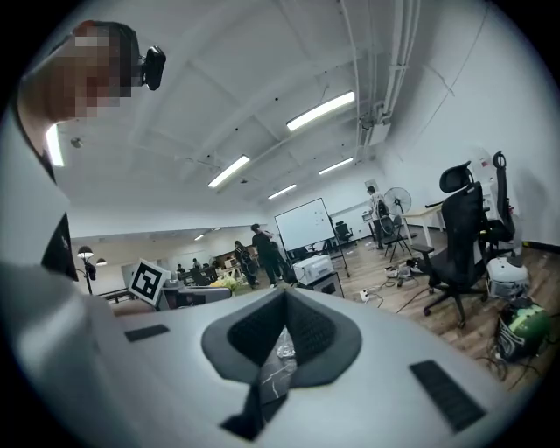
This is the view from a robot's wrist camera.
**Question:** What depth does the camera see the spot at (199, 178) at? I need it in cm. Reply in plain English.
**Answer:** The camera is separated from the spot at (199, 178) by 344.5 centimetres.

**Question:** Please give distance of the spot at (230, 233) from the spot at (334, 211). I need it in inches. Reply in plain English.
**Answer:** Taking depth into account, the spot at (230, 233) and the spot at (334, 211) are 176.7 inches apart.

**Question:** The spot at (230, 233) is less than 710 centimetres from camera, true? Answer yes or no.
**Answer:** yes

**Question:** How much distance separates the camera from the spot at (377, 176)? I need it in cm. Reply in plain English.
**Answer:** In this image, the depth of the spot at (377, 176) is roughly 462.2 centimetres.

